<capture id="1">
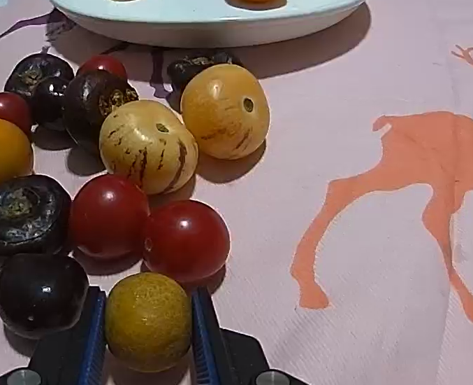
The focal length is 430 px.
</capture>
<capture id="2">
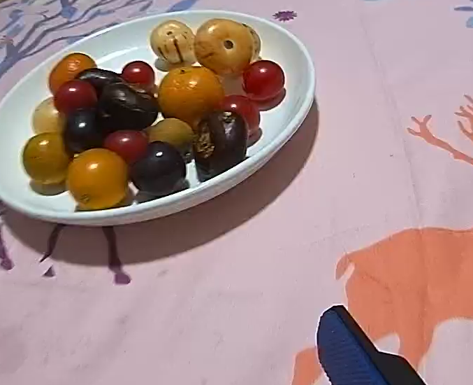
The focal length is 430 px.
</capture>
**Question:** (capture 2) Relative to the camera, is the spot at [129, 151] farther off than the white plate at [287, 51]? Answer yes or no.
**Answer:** no

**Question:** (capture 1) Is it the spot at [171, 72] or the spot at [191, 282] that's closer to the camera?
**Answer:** The spot at [191, 282].

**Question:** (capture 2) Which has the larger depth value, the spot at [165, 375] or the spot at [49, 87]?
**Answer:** The spot at [49, 87] is more distant.

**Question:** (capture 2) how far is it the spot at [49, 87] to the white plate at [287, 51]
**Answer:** 8.0 inches

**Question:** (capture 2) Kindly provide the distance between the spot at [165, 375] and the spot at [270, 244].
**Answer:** Just about 3.5 inches.

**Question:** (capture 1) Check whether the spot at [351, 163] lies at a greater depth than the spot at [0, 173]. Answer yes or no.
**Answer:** yes

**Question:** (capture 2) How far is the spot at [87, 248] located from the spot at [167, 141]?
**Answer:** About 3.3 inches.

